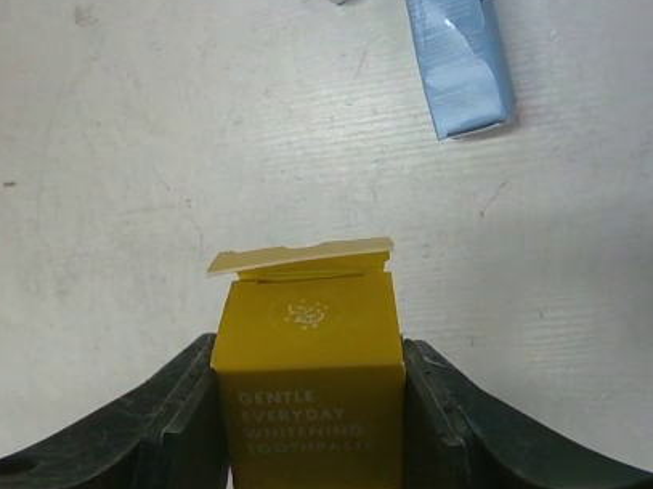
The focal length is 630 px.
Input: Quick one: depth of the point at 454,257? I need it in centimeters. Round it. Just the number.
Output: 33
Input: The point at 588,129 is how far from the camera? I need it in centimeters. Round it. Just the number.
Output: 30
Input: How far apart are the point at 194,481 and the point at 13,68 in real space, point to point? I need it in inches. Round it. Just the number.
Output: 16
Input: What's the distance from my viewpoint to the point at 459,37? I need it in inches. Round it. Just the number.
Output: 11
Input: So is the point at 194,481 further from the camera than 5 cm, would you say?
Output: Yes
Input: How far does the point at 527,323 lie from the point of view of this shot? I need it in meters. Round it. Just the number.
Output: 0.32
